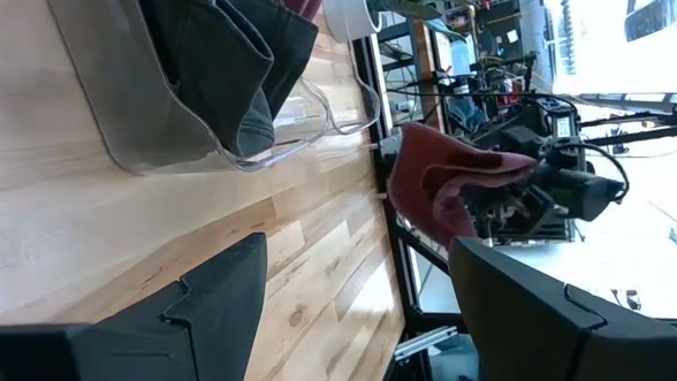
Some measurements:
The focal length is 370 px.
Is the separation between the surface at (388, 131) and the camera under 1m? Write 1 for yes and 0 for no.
1
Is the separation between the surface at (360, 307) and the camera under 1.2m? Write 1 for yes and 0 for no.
1
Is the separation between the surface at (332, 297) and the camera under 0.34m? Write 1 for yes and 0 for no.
0
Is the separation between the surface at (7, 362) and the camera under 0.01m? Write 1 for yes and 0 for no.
0
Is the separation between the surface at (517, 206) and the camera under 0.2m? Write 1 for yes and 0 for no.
0
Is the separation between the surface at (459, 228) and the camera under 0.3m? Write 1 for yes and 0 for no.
0
